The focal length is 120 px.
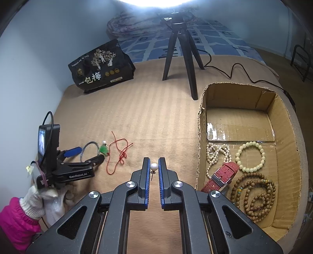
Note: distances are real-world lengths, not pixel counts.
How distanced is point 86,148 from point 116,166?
117mm

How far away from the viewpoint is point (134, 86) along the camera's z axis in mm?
353

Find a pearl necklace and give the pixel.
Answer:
[216,154]

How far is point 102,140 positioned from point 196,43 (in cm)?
59.2

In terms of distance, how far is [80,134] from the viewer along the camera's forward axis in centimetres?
31.7

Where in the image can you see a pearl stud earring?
[153,167]

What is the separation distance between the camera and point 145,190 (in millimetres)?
72

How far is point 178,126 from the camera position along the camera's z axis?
238mm

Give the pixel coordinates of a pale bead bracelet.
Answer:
(237, 156)

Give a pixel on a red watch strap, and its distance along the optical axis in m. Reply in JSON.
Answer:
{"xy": [224, 175], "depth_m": 0.114}

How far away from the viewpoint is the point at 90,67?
13.43 inches

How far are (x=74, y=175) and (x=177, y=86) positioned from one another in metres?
0.308

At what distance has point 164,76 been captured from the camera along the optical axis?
0.324 meters

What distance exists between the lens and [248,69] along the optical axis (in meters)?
0.264

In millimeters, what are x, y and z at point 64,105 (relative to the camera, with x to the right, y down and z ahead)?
(-436, -117, 461)

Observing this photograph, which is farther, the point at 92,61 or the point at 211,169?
the point at 92,61

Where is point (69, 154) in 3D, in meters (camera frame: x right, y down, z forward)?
(-0.218, 0.062, 0.249)

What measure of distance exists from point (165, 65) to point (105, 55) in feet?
0.668

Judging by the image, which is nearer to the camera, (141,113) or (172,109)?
(172,109)

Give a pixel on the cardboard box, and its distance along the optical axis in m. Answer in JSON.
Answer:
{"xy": [202, 136], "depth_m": 0.161}

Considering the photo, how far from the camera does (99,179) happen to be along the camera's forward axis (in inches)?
8.87

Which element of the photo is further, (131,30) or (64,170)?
(131,30)
